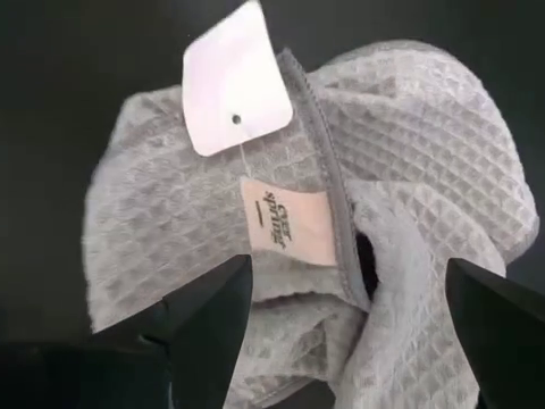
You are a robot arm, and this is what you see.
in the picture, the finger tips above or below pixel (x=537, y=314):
above
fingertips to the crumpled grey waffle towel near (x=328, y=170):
left: 0.007 m / up: 0.025 m / forward: 0.019 m
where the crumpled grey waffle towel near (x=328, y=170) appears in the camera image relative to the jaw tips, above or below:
above
